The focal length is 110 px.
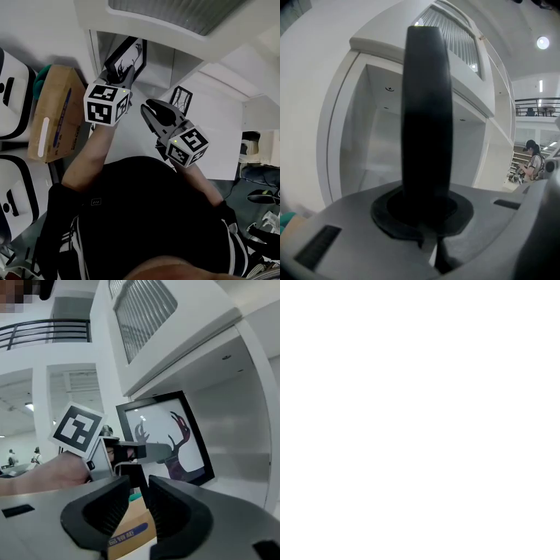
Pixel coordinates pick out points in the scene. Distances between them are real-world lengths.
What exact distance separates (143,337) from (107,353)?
1.073 meters

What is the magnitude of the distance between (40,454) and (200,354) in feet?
5.664

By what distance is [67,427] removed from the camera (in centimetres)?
12.8

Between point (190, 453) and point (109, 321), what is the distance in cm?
46.4

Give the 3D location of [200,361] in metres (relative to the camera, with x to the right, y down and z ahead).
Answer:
(0.090, -0.086, 0.140)

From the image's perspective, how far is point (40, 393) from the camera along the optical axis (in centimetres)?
115.7

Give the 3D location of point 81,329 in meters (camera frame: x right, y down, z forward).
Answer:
(-1.235, -1.899, 1.770)

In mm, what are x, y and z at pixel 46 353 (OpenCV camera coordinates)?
(-1421, -1016, 1227)

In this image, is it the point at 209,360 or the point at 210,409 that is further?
the point at 210,409

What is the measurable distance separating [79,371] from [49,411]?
2.866 ft

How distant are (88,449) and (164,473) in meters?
0.140

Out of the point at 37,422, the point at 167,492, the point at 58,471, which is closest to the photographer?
the point at 167,492

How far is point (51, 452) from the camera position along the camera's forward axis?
1.156 metres

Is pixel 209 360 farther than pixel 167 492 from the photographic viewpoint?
Yes

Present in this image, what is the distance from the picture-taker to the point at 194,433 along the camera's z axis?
0.712 ft

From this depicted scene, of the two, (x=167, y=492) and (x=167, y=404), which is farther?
(x=167, y=404)

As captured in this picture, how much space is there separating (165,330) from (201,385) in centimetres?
21.5

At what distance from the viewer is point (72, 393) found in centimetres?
248.0

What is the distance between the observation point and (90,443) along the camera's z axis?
0.127m

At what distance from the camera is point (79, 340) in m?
1.739

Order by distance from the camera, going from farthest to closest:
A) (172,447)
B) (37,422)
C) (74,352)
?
(74,352)
(37,422)
(172,447)

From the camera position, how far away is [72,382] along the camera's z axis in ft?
6.877

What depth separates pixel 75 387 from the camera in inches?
92.66
